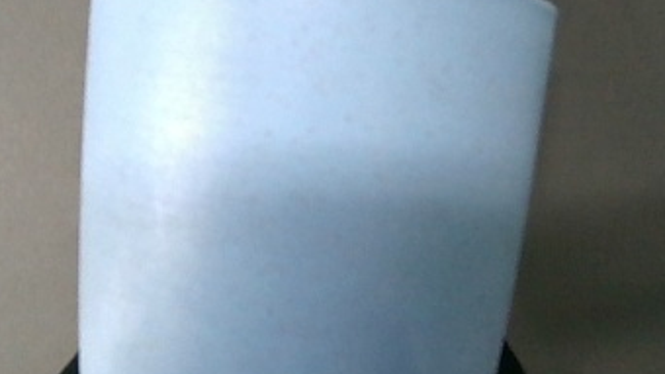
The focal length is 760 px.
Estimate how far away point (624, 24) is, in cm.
16.1
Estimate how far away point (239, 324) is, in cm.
8.9
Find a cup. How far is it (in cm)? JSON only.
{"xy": [311, 126], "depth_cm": 8.4}
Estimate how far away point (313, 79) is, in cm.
8.3
